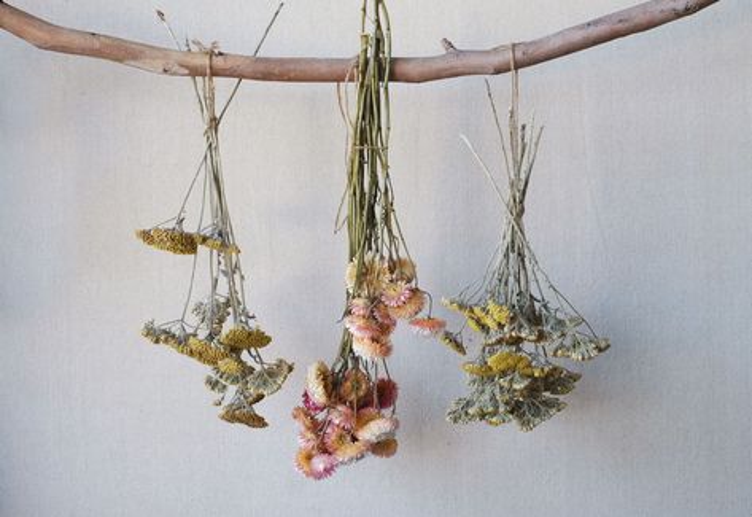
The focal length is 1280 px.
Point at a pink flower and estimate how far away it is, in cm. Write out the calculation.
Location: (377, 430)
Edge pixels: (356, 436), (398, 423)
Apparent span = √((398 − 356)² + (436 − 423)²) = 44 px
Real span ≈ 4.4 cm
Distance = focal length × real span / apparent span = 1280 × 4.4 / 44 = 128.0 cm
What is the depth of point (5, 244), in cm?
151.6
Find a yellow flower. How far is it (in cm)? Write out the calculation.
Location: (169, 241)
Edge pixels: (135, 233), (197, 245)
Apparent span = √((197 − 135)² + (245 − 233)²) = 63 px
Real span ≈ 6.3 cm
Distance = focal length × real span / apparent span = 1280 × 6.3 / 63 = 128.0 cm
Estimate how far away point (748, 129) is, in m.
1.428
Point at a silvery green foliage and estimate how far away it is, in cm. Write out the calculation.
Location: (519, 309)
Edge pixels: (515, 73), (525, 430)
Apparent span = √((525 − 515)² + (430 − 73)²) = 357 px
Real span ≈ 36.1 cm
Distance = focal length × real span / apparent span = 1280 × 36.1 / 357 = 129.4 cm
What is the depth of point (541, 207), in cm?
146.6
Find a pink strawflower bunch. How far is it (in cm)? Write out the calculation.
Location: (344, 420)
Edge pixels: (298, 470), (382, 377)
Apparent span = √((382 − 298)² + (470 − 377)²) = 125 px
Real span ≈ 12.7 cm
Distance = focal length × real span / apparent span = 1280 × 12.7 / 125 = 130.0 cm
